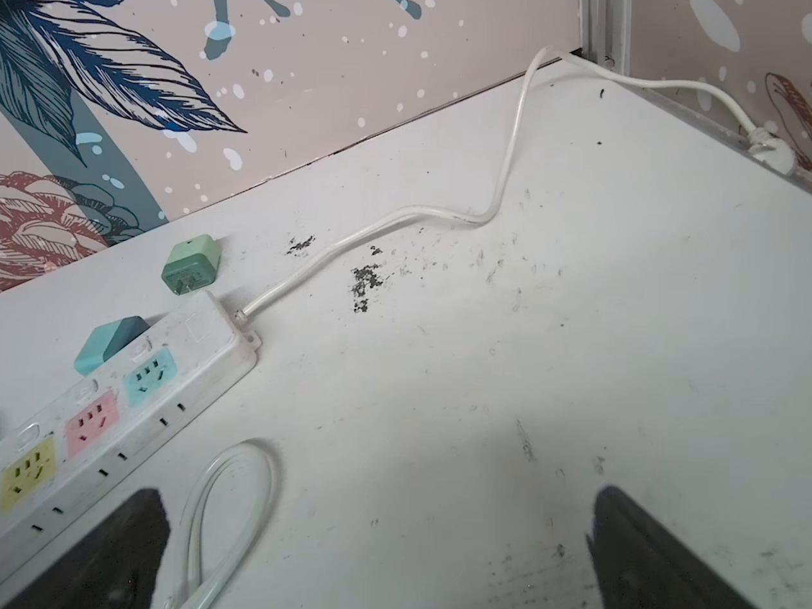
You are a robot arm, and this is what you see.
Looking at this image, if the gripper moves 40 cm forward, will the fingertips travel beyond the blue block at (113, 336)? Answer yes or no.
Yes
Can you tell me which way the gripper should slide sideways to avoid the blue block at (113, 336)?
Right
